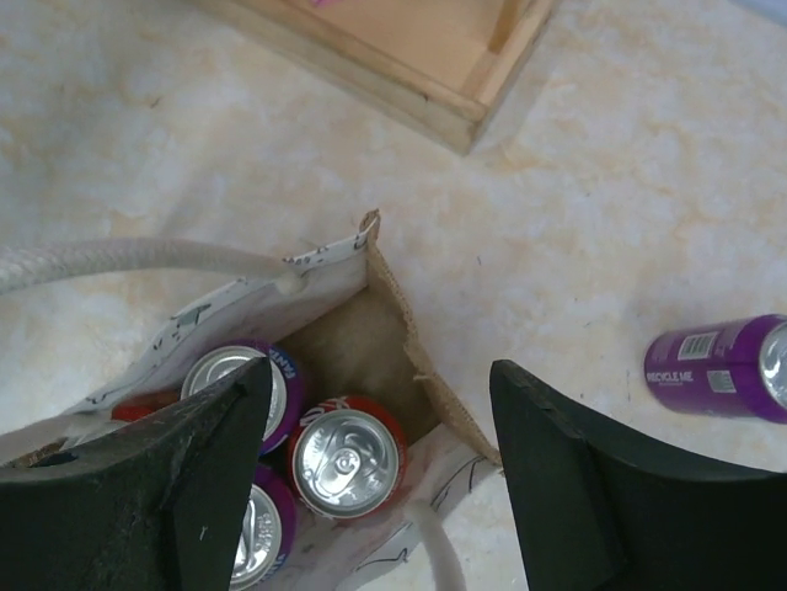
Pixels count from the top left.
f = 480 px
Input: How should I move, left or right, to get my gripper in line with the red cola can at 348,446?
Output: left
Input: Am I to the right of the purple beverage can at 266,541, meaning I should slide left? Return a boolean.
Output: true
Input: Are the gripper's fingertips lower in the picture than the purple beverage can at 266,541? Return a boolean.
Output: false
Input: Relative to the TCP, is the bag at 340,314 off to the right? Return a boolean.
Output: false
